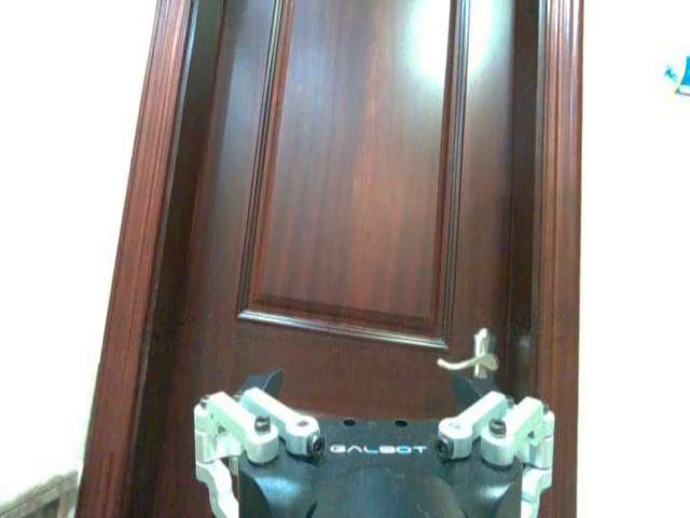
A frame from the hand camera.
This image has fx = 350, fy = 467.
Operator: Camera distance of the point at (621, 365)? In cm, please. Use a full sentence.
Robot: The camera sees the point at (621, 365) at a depth of 61.5 centimeters.
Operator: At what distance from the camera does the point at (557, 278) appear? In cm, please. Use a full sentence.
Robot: The distance from the camera to the point at (557, 278) is 61.5 centimeters.
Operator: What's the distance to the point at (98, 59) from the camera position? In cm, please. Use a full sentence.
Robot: Measured from the camera, the point at (98, 59) is 68.3 centimeters away.
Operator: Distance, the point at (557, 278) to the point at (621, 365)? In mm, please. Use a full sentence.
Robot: The distance of the point at (557, 278) from the point at (621, 365) is about 159 millimeters.
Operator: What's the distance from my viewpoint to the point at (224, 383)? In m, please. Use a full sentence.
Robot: Along the camera's viewing axis, the point at (224, 383) is 0.697 meters out.
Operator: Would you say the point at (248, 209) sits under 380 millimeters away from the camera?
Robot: Nope
